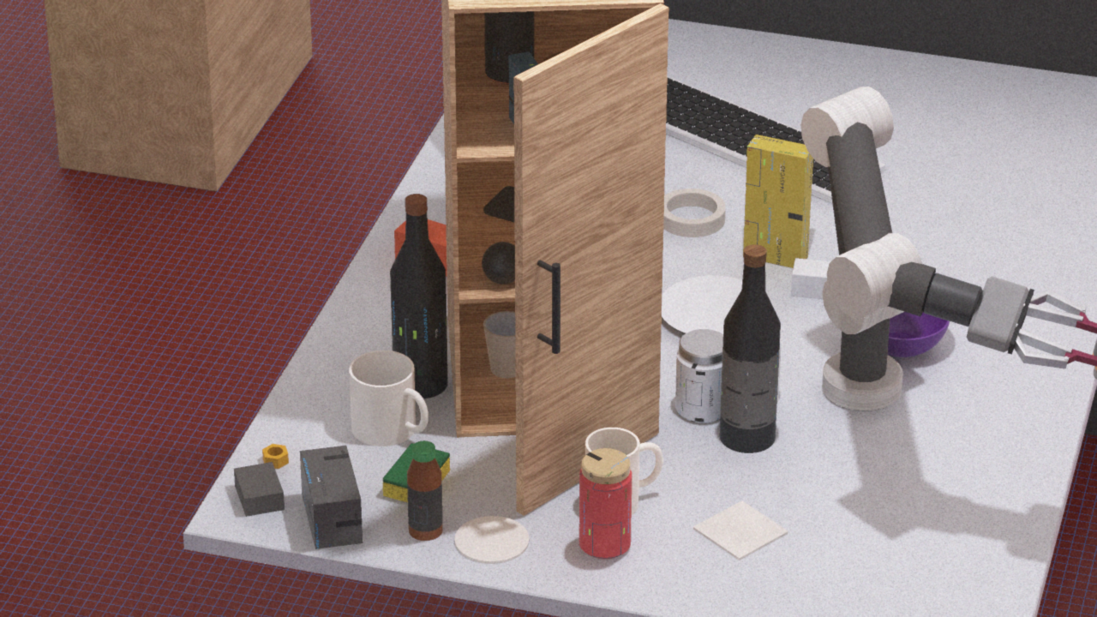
How far does point [826, 181] lie from the point of view of this shot in metres? Format: JSON
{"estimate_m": 5.08}
need distance the cup @ [501, 343] to the box @ [778, 199]
I need it in metres. Format: JSON
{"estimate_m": 0.51}
camera to point [398, 403] distance pls
I need it in metres. Format: JSON
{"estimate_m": 4.50}
Please report the distance between the lens and the jar @ [605, 503]. I need it in metres. Format: JSON
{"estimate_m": 4.27}
Roughly how far is point [303, 499] from the jar @ [605, 503] in the actual scene in metres? Format: JSON
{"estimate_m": 0.42}
The cup @ [501, 343] vs point [334, 74], which is nearer the lens? Format: JSON
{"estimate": "cup @ [501, 343]"}
Point [407, 153] and point [784, 229]: distance in metres? Format: JSON
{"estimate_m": 1.79}
